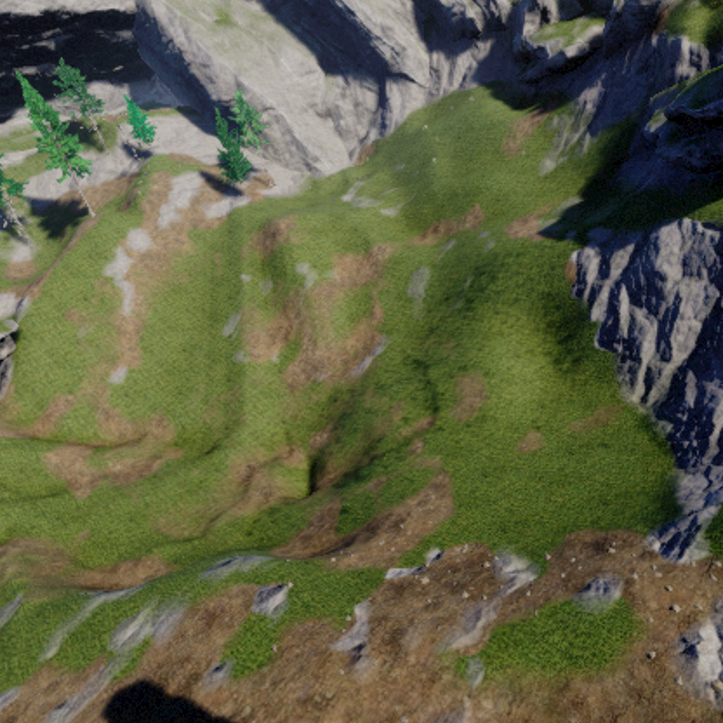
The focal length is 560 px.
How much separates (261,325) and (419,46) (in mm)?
46654

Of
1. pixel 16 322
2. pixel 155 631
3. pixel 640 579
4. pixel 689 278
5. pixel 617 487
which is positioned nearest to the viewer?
pixel 640 579

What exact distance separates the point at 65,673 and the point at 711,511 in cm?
2749

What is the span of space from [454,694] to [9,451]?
40.1m

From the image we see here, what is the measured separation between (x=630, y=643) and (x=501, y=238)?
34228mm

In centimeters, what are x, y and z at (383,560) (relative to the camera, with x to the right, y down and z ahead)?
(99, 927, 2732)

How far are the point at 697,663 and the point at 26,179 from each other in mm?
85231

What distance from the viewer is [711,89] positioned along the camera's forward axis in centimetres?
3370

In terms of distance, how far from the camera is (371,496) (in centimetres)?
3417

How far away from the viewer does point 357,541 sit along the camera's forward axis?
30.1 metres

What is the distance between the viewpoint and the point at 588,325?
37.3 meters

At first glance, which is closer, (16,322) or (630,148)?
(630,148)

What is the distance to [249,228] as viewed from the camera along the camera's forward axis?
62.4 m

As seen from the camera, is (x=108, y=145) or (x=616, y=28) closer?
(x=616, y=28)

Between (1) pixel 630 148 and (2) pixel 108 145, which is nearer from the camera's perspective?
(1) pixel 630 148

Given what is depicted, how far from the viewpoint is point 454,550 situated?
2690 centimetres

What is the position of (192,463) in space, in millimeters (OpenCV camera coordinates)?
(-13454, 7839, 44534)

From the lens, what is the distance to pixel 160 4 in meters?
72.5

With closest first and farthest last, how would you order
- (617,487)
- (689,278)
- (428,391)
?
(617,487), (689,278), (428,391)

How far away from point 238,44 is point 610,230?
59.4 m

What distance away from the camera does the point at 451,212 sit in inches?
2215

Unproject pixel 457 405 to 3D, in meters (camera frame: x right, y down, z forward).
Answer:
(6.38, 2.78, 37.65)

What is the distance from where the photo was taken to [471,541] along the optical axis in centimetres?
2719
